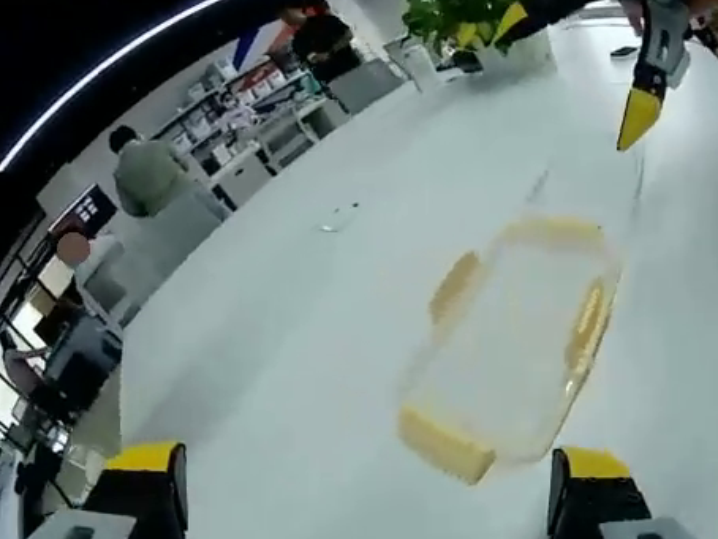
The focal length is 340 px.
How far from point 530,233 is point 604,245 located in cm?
6.9

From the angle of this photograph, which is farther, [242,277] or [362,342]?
[242,277]

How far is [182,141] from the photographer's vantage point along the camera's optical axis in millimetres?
5037

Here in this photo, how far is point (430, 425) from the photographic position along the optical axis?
0.18m

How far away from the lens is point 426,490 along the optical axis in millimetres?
154

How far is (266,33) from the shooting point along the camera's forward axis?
5407 mm

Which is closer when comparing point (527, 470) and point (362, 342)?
point (527, 470)

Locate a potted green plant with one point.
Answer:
[464, 7]

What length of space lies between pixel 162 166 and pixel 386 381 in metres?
2.44

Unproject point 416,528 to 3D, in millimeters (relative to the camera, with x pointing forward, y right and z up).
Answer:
(139, 30, -139)

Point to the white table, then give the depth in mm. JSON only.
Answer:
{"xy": [298, 425], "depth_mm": 238}

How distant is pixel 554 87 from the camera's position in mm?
494

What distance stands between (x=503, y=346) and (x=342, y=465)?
133 mm

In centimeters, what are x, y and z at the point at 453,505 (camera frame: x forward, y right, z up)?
(14.0, 4.9, -12.4)

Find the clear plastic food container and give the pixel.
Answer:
(511,346)

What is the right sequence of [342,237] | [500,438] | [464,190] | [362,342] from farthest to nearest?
[342,237] > [464,190] > [362,342] > [500,438]

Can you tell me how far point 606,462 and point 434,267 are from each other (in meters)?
0.23

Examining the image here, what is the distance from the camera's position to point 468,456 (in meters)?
0.16

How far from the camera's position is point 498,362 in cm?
19.2

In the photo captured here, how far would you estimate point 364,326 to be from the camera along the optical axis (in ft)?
0.94
